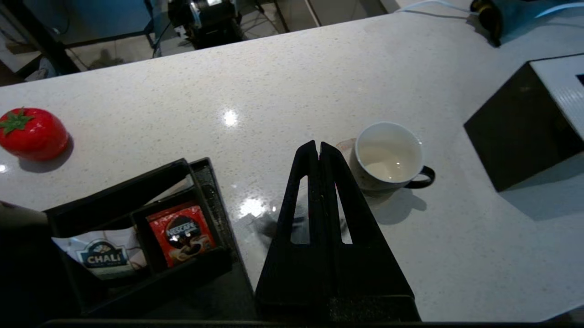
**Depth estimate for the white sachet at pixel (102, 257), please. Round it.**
About 33 centimeters

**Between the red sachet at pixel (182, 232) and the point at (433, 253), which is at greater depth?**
The point at (433, 253)

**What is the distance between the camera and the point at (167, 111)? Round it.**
About 49 centimeters

